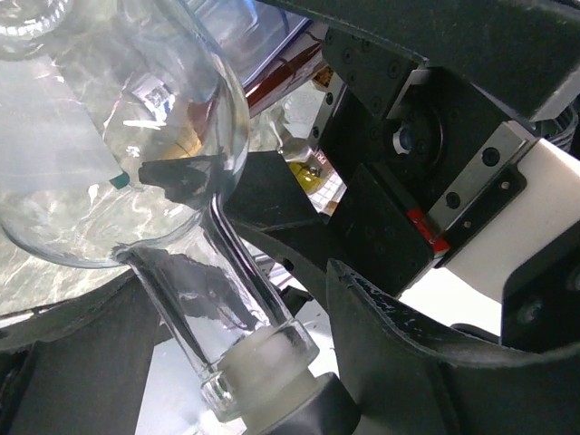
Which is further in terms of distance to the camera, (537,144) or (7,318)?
(7,318)

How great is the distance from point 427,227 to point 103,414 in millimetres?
122

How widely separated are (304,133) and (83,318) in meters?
0.380

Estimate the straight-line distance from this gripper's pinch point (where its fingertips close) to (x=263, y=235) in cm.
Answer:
3.1

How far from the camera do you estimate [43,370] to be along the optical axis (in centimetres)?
6.3

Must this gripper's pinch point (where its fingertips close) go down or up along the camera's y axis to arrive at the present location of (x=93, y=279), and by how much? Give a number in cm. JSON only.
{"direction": "down", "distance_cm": 4.0}

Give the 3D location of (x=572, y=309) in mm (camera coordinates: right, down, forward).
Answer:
(71, 23, 103)

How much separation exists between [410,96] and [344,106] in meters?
0.043

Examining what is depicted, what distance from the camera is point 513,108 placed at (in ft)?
0.318

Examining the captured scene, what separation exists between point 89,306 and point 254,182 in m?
0.115

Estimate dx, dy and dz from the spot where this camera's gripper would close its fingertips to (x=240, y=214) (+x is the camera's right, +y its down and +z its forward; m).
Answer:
(-0.006, -0.020, 0.030)

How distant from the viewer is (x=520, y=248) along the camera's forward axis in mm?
131

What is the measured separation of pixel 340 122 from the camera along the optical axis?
196 millimetres

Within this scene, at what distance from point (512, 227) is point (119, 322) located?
0.123 meters

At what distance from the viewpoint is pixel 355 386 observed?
103mm

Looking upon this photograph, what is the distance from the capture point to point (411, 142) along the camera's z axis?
16.4 cm

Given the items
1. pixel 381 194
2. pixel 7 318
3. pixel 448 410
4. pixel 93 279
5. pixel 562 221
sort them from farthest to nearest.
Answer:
pixel 93 279 > pixel 7 318 > pixel 381 194 > pixel 562 221 > pixel 448 410

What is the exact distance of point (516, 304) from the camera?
126 millimetres

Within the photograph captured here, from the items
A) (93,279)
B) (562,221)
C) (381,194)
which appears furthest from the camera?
(93,279)

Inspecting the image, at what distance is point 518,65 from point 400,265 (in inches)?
3.36

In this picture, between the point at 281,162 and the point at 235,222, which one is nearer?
the point at 235,222

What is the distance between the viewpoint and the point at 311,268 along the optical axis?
0.581ft

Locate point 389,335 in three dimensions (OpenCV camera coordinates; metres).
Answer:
(0.019, 0.023, 0.079)

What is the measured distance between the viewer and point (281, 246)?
17.9 cm

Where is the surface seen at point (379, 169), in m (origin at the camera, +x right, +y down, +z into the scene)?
(0.038, -0.021, 0.171)

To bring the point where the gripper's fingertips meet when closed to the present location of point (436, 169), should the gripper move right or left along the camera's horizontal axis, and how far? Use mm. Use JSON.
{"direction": "right", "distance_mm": 74}

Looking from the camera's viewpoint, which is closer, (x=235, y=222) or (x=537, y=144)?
(x=537, y=144)
